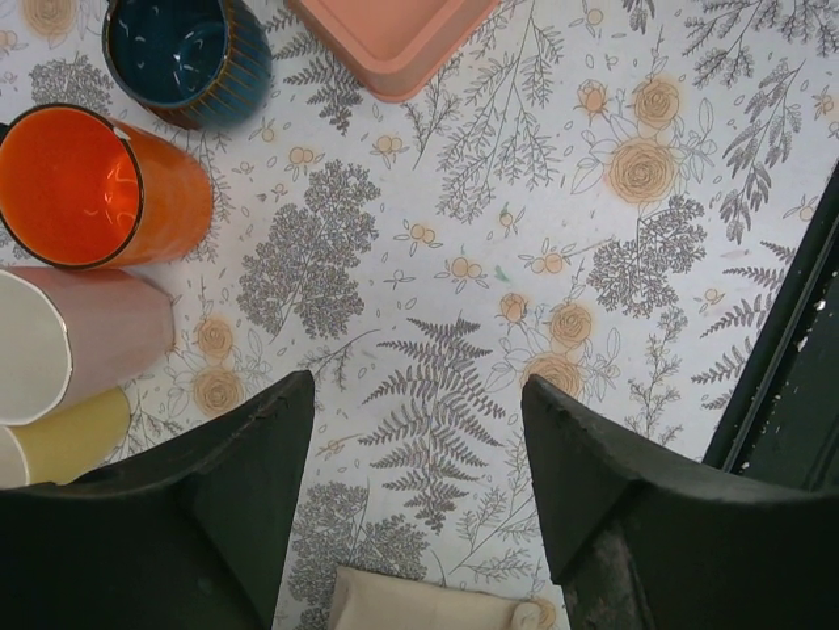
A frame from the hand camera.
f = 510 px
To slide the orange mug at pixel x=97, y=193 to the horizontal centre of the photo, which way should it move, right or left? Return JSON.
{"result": "right"}
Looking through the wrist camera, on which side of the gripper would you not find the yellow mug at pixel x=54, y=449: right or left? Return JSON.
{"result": "right"}
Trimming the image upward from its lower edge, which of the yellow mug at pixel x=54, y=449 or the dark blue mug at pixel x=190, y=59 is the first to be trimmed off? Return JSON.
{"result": "the yellow mug"}
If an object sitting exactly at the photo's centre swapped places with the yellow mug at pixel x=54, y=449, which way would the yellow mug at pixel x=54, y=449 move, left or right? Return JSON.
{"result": "right"}
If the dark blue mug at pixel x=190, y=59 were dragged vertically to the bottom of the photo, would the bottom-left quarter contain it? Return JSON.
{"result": "yes"}
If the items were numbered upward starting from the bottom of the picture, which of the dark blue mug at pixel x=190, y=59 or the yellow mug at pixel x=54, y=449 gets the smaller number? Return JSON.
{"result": "the yellow mug"}
